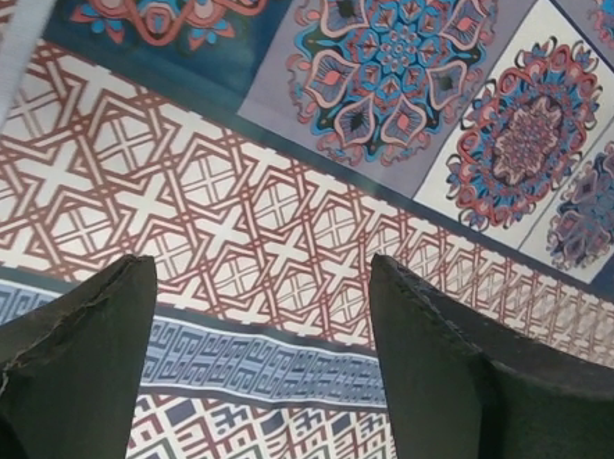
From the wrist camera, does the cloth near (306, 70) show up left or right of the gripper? Right
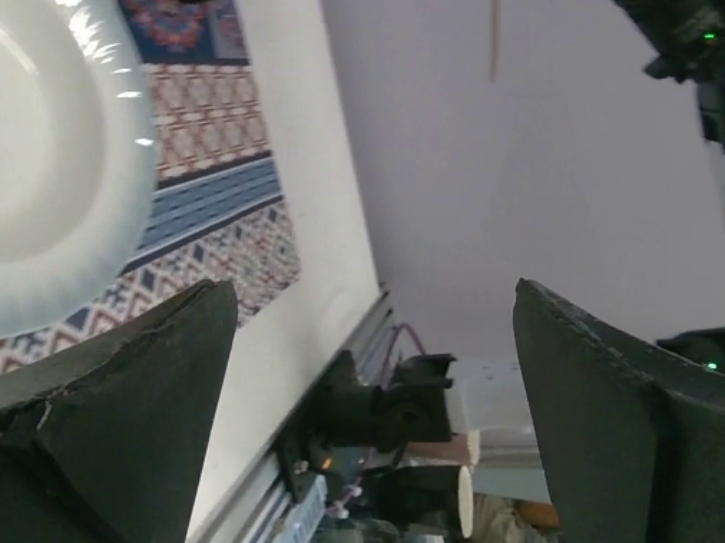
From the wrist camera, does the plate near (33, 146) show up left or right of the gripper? Left
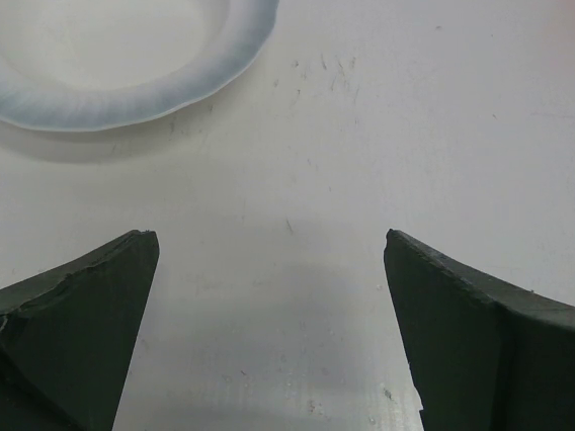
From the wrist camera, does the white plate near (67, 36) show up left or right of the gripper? Left
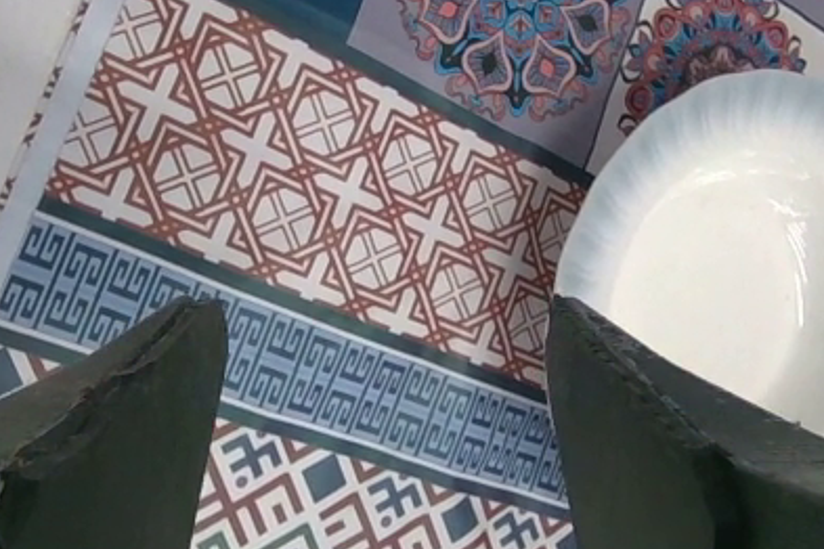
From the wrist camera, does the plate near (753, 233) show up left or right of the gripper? Right
